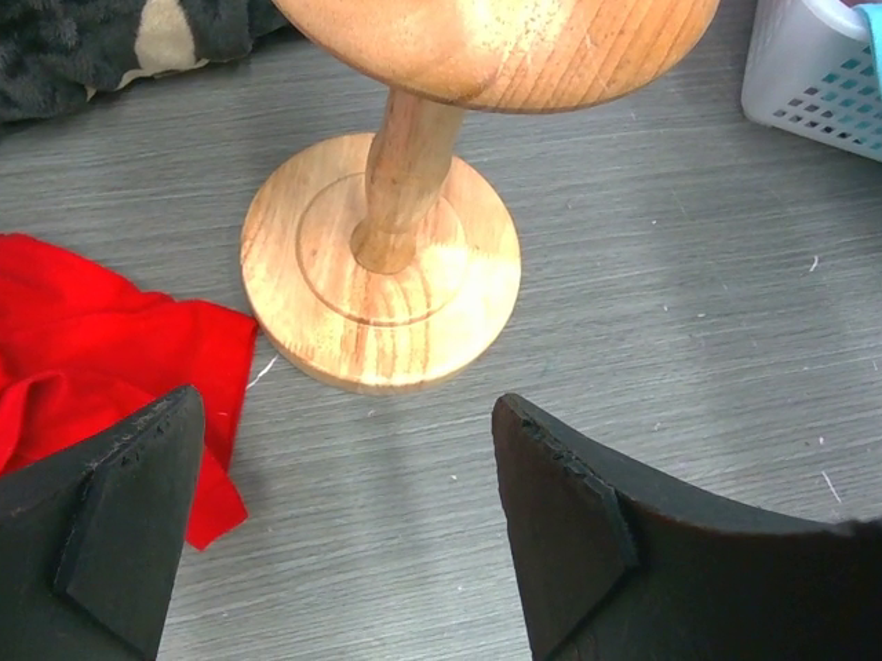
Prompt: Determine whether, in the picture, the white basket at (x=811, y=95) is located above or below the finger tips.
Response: above

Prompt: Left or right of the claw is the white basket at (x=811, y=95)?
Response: right

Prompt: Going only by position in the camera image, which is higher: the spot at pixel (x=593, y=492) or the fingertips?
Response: the fingertips

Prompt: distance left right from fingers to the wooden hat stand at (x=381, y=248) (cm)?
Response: right by 1.6

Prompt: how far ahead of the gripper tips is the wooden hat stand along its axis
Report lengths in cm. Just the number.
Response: 13.9

